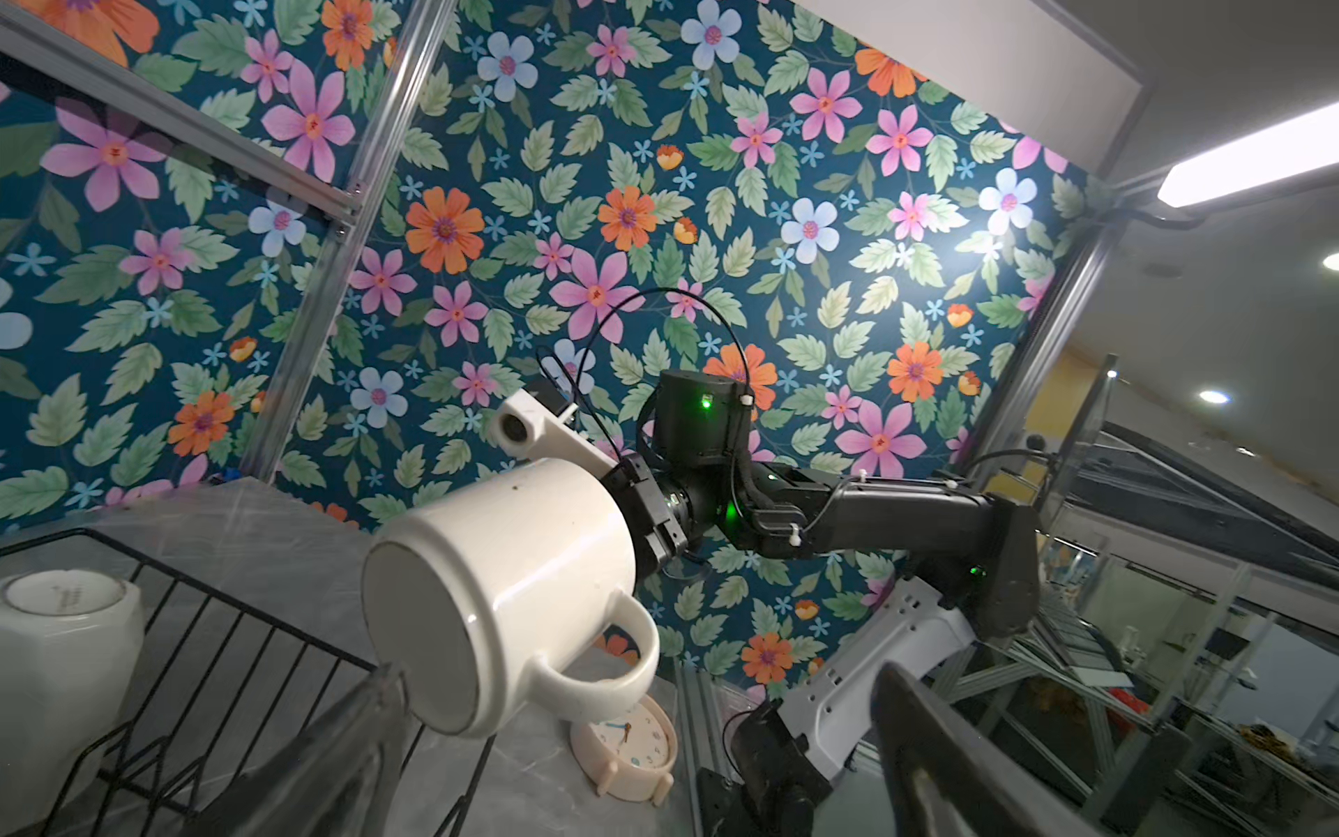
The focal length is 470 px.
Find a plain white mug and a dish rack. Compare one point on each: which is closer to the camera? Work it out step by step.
Plain white mug: pixel (499, 573), depth ≈ 16.0 cm
Dish rack: pixel (202, 751), depth ≈ 35.2 cm
Depths: 16.0 < 35.2
Answer: plain white mug
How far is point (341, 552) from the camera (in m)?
0.630
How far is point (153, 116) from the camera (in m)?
0.395
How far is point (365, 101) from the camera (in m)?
0.633
